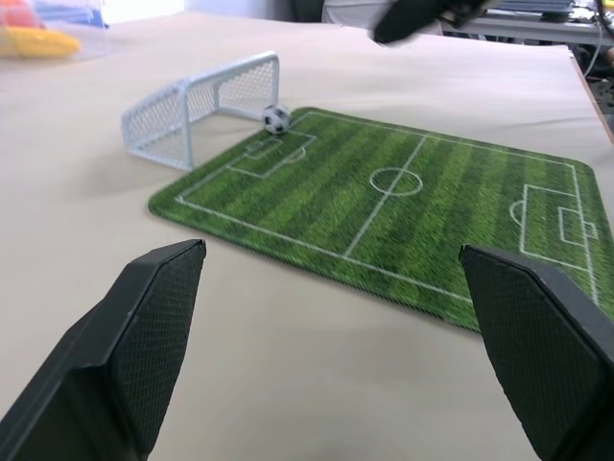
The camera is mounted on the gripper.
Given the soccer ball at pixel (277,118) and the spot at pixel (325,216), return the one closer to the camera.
The spot at pixel (325,216)
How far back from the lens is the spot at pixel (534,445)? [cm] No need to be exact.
7 cm
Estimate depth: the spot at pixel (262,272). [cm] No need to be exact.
18 cm
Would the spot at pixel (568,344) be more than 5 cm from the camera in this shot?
Yep
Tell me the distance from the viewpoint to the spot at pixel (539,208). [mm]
222 mm
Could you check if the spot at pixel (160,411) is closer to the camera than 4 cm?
Nope
